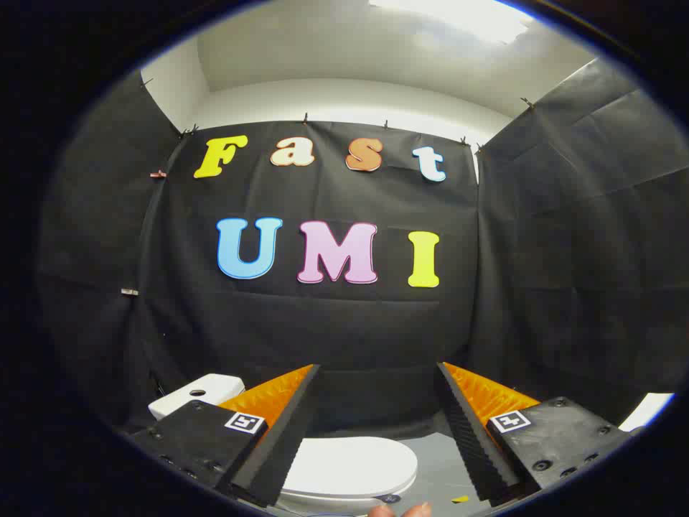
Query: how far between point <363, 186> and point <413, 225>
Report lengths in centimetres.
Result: It comes to 33.6 centimetres.
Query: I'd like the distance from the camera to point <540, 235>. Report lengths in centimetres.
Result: It's 74.1 centimetres away.
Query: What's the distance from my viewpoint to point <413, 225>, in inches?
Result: It's about 44.1 inches away.
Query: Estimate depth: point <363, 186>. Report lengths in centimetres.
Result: Looks like 112.4 centimetres.
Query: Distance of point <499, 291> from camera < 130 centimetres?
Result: Yep.
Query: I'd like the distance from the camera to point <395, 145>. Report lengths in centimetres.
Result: Somewhere near 119.7 centimetres.
